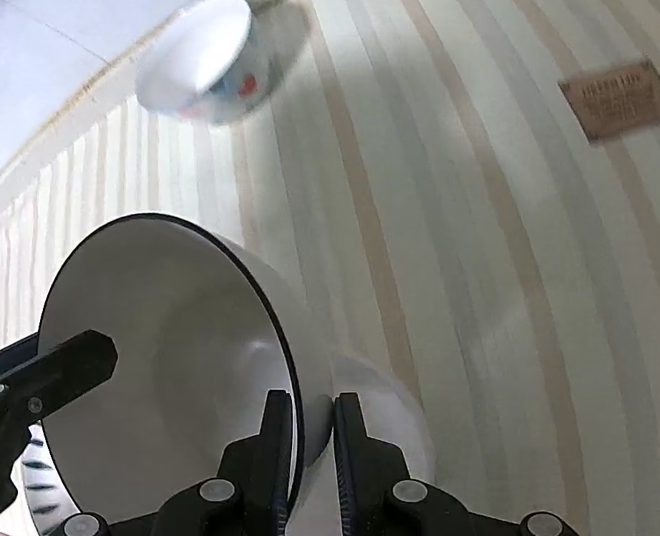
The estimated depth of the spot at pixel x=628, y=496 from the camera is 7 inches.
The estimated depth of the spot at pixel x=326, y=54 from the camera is 12 inches.
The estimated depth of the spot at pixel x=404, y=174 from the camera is 11 inches.
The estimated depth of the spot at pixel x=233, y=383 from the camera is 6 inches.
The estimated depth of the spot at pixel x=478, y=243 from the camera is 9 inches.
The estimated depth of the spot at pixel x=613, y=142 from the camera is 8 inches.
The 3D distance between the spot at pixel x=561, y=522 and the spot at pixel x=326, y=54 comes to 13 inches.
